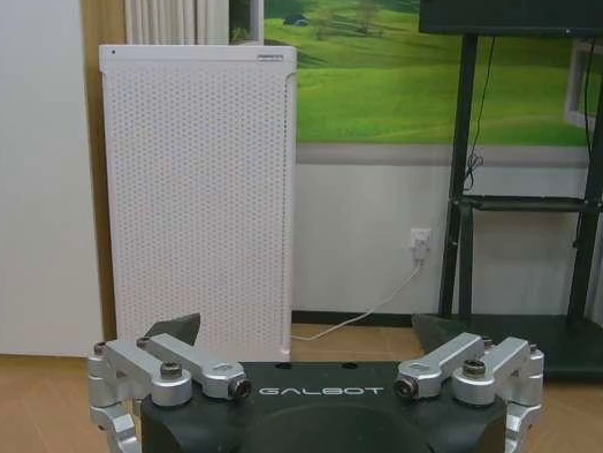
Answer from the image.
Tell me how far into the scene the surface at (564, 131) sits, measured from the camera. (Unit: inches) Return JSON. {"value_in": 70.0}
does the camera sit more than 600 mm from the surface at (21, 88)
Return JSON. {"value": true}
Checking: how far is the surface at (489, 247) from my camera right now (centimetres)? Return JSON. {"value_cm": 188.7}
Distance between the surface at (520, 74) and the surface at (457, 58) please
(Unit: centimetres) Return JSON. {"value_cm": 24.9}
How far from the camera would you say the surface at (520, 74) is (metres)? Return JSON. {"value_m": 1.730}
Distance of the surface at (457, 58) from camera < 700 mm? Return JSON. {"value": false}
